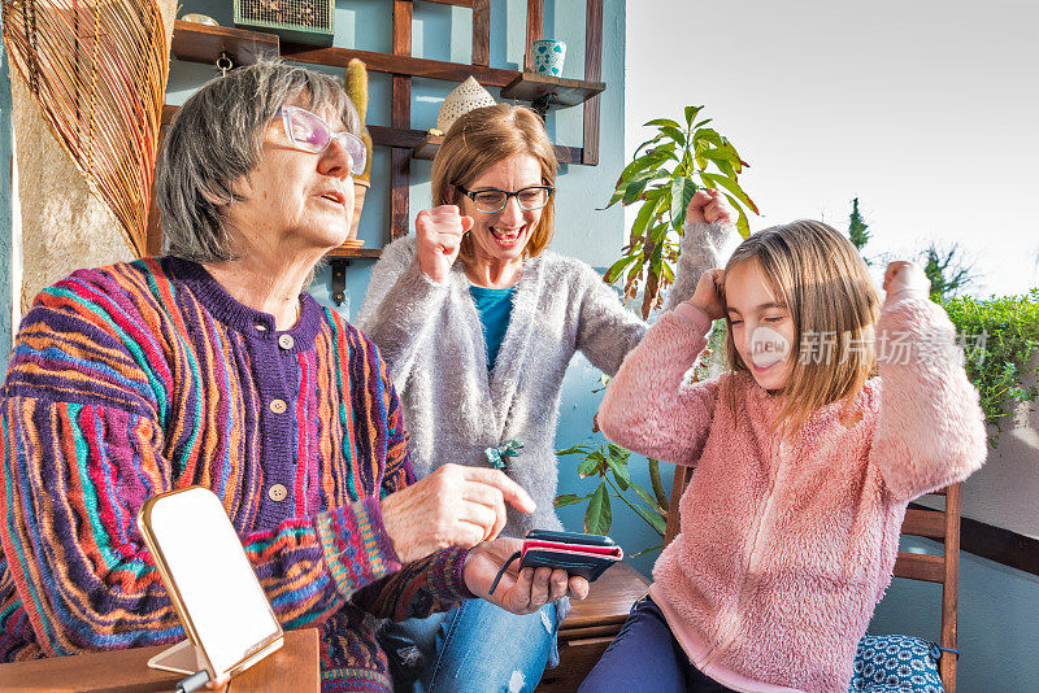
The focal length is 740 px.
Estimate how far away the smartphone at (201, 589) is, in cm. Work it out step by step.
Opposite edges: (146, 502), (229, 681)
Actual size across the view ≈ 17.7 cm
Size in the image = √((229 − 146)² + (681 − 502)²) = 197 px
Depth = focal length × actual size / size in the image = 740 × 17.7 / 197 = 66.5 cm
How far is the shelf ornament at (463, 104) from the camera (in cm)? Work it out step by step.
Opposite edges: (436, 128), (491, 95)
Actual size across the view ≈ 21.3 cm
Size in the image = √((491 − 436)² + (128 − 95)²) = 64 px
Depth = focal length × actual size / size in the image = 740 × 21.3 / 64 = 246.3 cm
